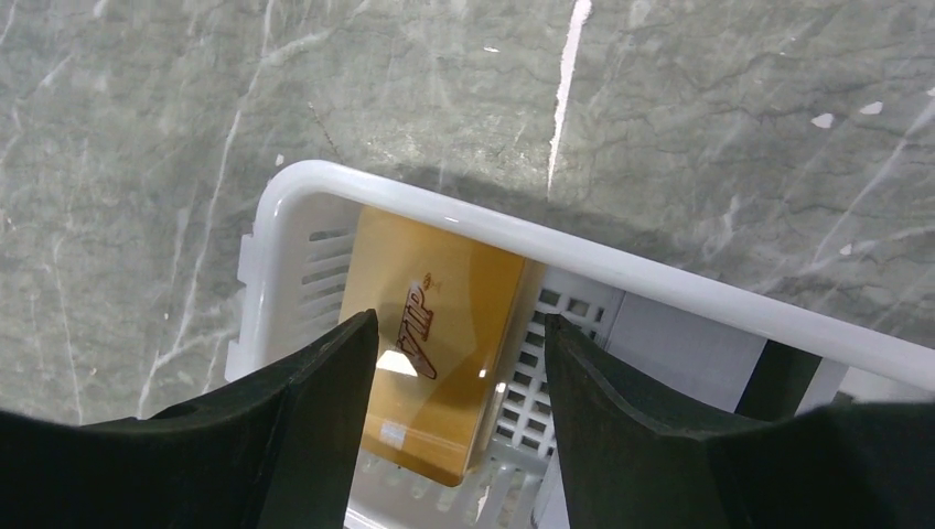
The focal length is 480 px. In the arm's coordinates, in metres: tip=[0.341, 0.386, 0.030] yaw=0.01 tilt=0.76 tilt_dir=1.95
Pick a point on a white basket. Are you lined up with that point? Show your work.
White basket: pixel (297, 247)
Spot straight below the gripper: (457, 322)
Gap right in the image ≈ -0.045 m
Gap up in the image ≈ 0.023 m
Image right, in the arm's axes = (cos(yaw), sin(yaw)) = (cos(0.01), sin(0.01)) = (1.000, 0.010)
Image up, in the arm's axes = (-sin(yaw), cos(yaw)) = (-0.010, 1.000)
Move = gap right × image right + gap up × image up = -0.045 × (1.000, 0.010) + 0.023 × (-0.010, 1.000) = (-0.045, 0.023) m
New position = tip + move = (0.341, 0.386) + (-0.045, 0.023) = (0.296, 0.409) m
Distance to move = √((-0.045)² + 0.023²) = 0.051 m
Lined up (within 0.02 m)? 0.051 ≥ 0.02, so no
